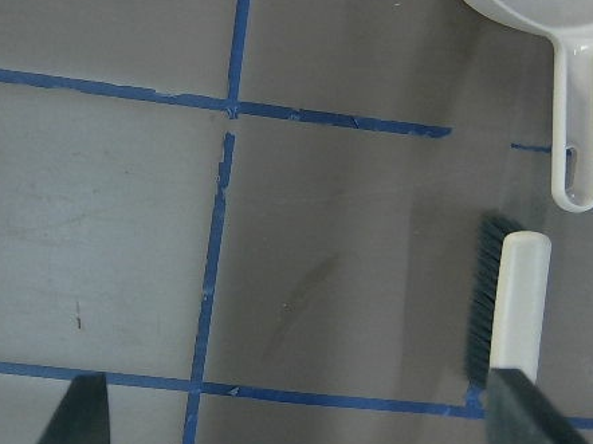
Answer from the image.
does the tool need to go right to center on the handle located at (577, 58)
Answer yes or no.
Yes.

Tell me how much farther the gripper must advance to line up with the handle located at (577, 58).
31.3 centimeters.

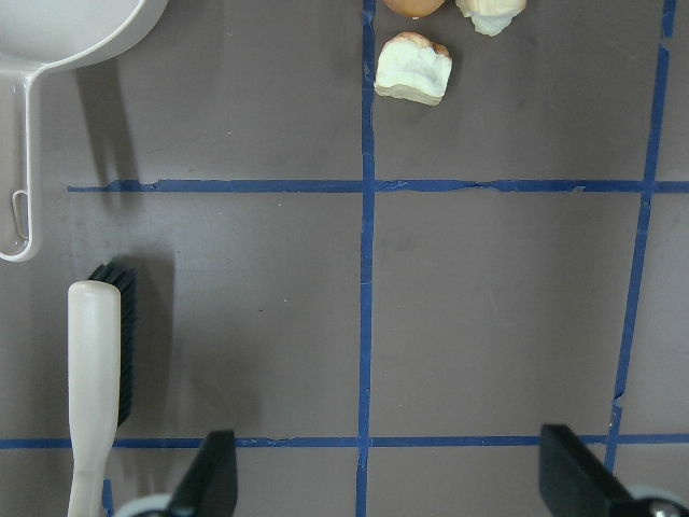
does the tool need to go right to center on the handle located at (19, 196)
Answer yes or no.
No.

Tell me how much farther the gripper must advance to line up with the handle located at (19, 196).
19.4 centimeters.

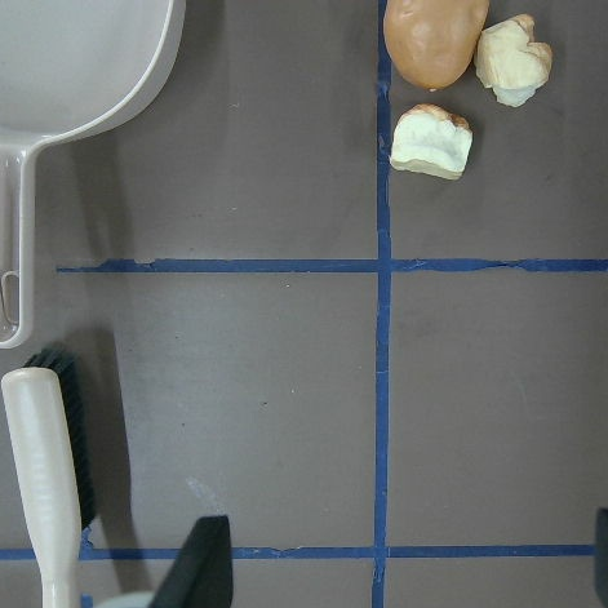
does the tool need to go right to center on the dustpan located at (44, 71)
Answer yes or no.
No.

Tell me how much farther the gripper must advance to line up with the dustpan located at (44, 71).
29.6 centimeters.

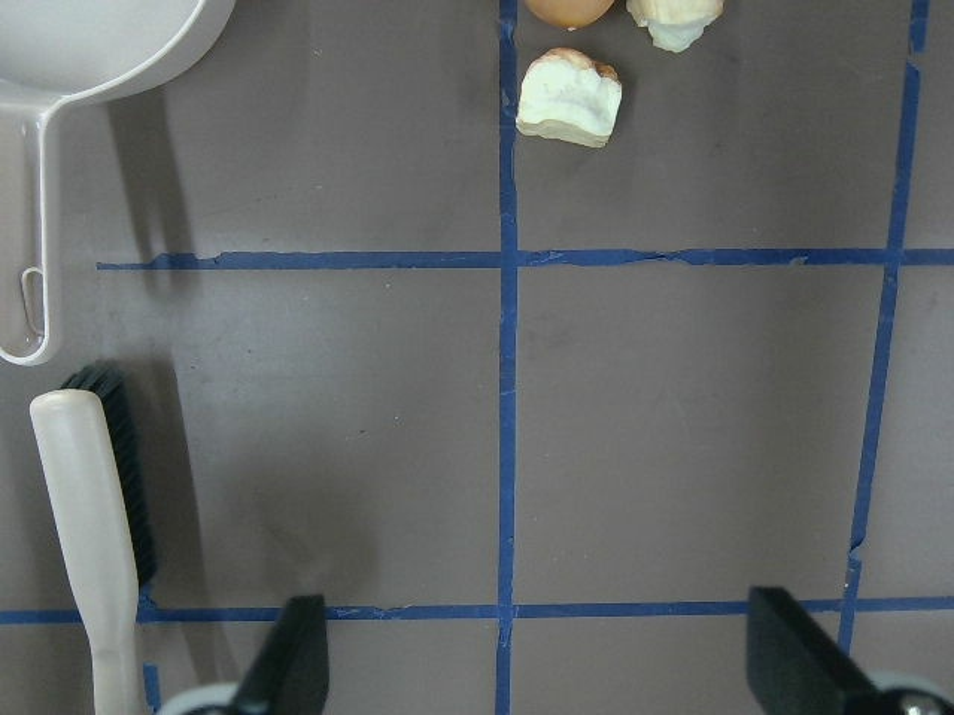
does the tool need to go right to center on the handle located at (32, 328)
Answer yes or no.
No.

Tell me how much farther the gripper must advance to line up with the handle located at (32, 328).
19.2 centimeters.

